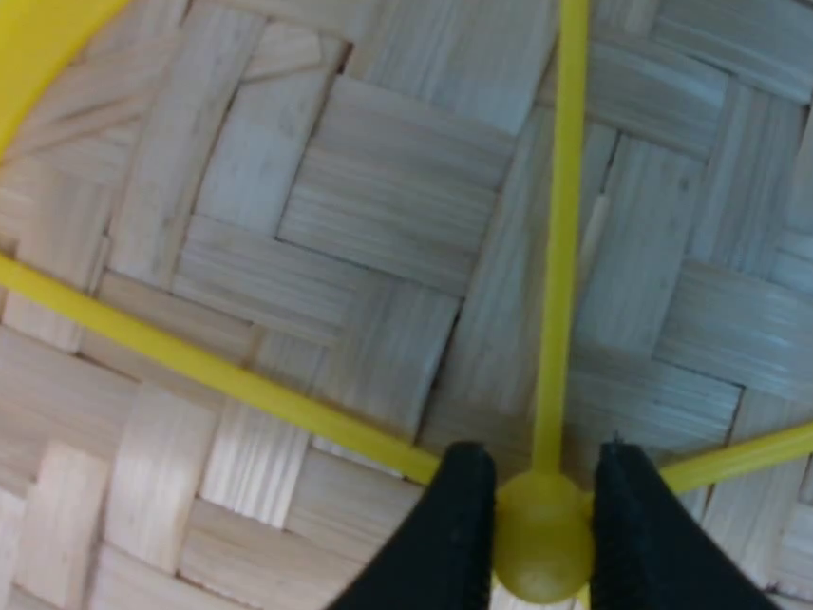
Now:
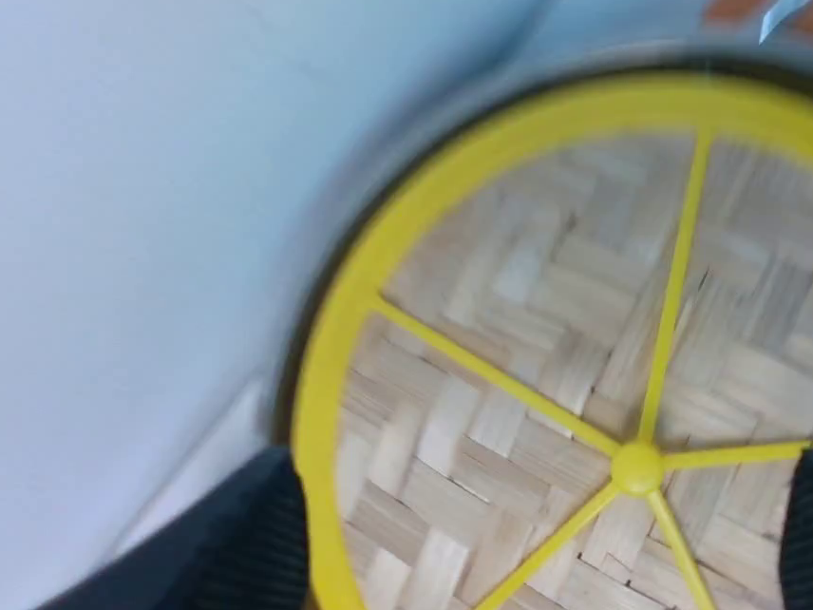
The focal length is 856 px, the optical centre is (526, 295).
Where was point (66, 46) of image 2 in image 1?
out of view
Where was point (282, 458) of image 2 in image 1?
on the gripper
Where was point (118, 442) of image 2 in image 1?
out of view
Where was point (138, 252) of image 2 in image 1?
out of view
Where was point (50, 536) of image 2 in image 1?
out of view
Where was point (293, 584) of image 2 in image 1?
on the gripper
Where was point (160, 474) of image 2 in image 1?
out of view
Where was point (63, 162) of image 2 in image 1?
out of view
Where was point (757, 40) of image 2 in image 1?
out of view
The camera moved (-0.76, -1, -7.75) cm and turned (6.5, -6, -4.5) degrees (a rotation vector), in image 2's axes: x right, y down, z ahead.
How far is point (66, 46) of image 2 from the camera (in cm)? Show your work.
Same point in image 1: out of view, so can't triangulate
Depth by eye ≈ 19.8 cm
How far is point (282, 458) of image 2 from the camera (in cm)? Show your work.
Same point in image 1: it moves with the camera, so can't triangulate
Depth by eye ≈ 11.2 cm
